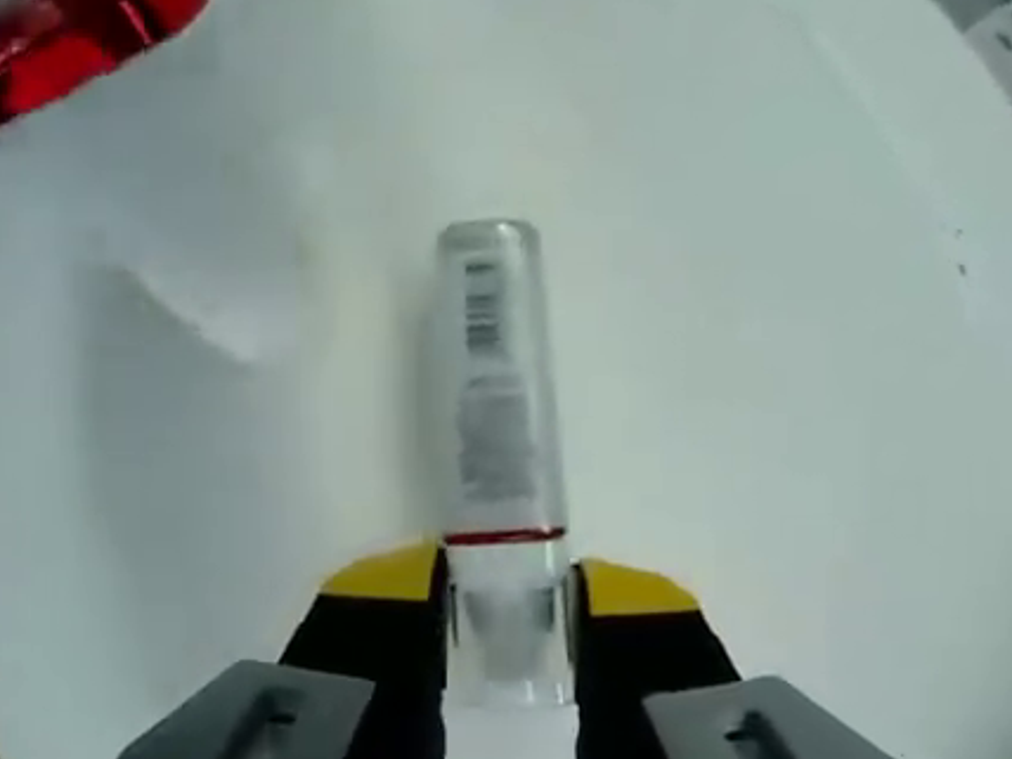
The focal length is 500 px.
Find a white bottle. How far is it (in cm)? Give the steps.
Location: (492, 398)
Edges: (438, 467), (561, 461)
Size in pixels = √((561 − 438)² + (467 − 461)²) = 123 px
Real size ≈ 2.7 cm
Distance = focal length × real size / size in pixels = 500 × 2.7 / 123 = 11.0 cm
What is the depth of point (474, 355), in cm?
11.5
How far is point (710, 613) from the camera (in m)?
0.14
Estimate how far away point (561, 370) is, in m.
0.17
